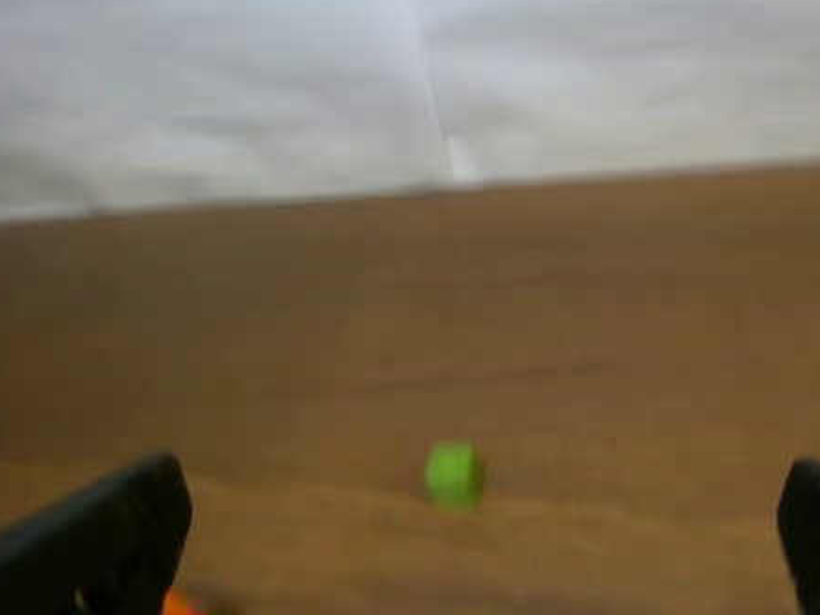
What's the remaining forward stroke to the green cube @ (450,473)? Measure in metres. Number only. 0.199
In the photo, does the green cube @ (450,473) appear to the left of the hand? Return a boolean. True
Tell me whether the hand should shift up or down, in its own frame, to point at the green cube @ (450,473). down
